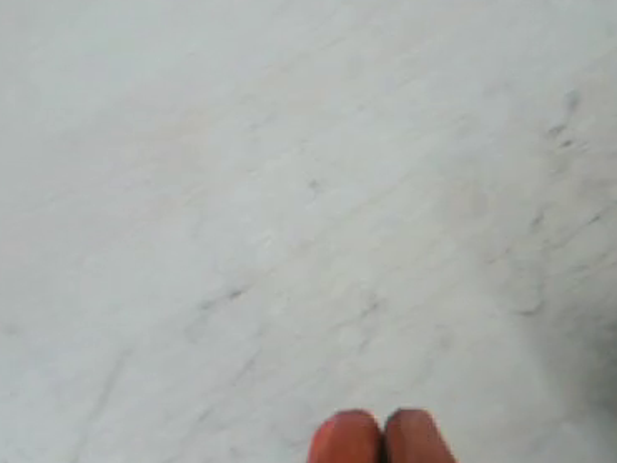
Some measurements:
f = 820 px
Between the spot at (x=351, y=302) and the spot at (x=152, y=460), what's the distance?
A: 242 millimeters
B: 56 millimeters
C: 117 millimeters
B
Guess how far the spot at (x=152, y=460) is from the lens.
A: 129 millimeters
B: 260 millimeters
C: 183 millimeters
C
Depth of the spot at (x=225, y=170) from the viewer?
A: 194 millimeters
B: 120 millimeters
A
the camera and the spot at (x=173, y=440) more than 400 millimeters apart?
A: Yes
B: No
B
